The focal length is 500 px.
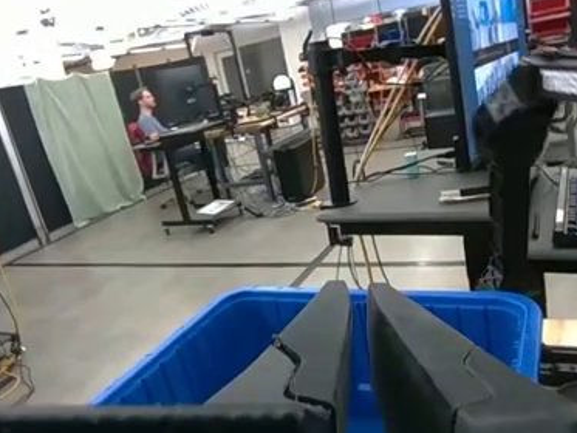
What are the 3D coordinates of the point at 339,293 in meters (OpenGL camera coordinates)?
(0.010, -0.015, -0.096)

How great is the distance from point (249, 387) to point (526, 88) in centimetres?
54.8

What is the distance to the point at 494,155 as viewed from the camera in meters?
0.581

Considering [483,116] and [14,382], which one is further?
[14,382]

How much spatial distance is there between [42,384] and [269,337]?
2.399 metres

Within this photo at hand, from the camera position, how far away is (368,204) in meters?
1.183

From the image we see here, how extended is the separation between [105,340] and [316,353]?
10.421 ft

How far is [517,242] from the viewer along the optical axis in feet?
2.087

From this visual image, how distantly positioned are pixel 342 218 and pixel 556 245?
1.478 feet

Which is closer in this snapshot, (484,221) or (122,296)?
(484,221)

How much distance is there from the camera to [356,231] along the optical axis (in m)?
1.147

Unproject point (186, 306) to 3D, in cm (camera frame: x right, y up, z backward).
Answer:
(-63.1, -56.2, -315.2)

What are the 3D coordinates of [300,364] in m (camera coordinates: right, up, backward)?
(0.002, -0.020, -0.067)

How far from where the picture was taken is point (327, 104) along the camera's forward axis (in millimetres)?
1134

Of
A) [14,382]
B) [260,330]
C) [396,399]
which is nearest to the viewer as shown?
[396,399]

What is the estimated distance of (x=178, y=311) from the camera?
10.264 ft

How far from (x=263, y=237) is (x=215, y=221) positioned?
2.689ft

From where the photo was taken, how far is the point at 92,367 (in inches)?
107.26

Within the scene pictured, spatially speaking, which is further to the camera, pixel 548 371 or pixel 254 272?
pixel 254 272

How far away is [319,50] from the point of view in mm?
1102

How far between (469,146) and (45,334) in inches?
122.02

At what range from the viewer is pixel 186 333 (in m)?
0.656

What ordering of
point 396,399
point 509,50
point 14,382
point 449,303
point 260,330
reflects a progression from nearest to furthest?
point 396,399
point 449,303
point 260,330
point 509,50
point 14,382
